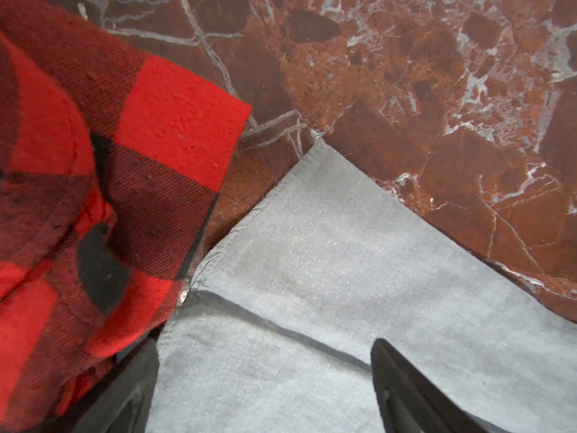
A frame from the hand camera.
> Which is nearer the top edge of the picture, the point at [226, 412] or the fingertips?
the fingertips
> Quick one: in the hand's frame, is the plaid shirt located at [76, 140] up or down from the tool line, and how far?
up by 7.4 centimeters
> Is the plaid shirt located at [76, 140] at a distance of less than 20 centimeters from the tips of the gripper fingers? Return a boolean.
true
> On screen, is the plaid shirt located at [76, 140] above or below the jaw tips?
above
